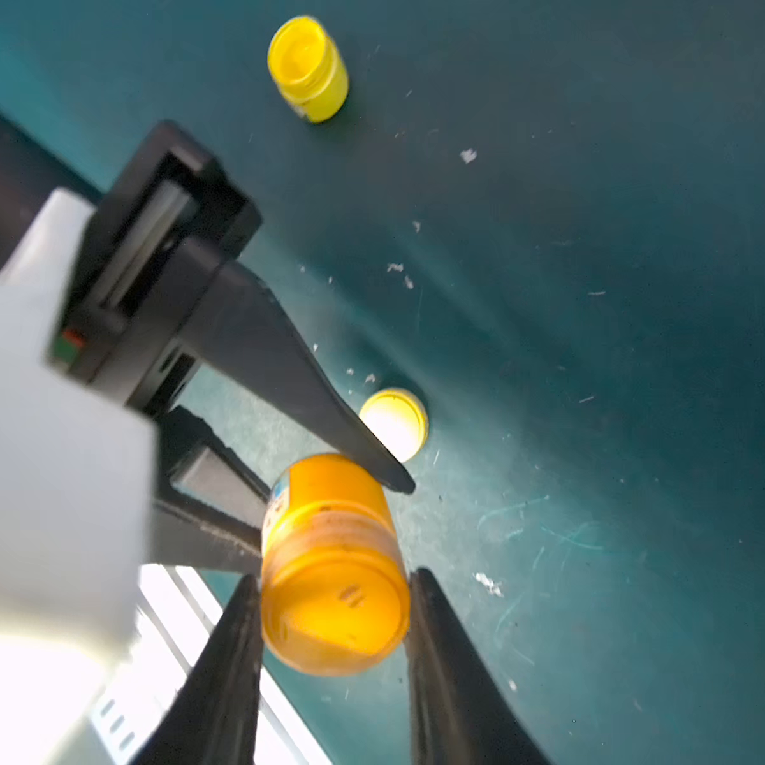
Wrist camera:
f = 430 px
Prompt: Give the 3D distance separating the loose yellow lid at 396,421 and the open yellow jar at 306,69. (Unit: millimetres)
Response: 164

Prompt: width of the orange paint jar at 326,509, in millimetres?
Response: 29

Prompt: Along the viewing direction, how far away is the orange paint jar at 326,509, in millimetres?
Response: 95

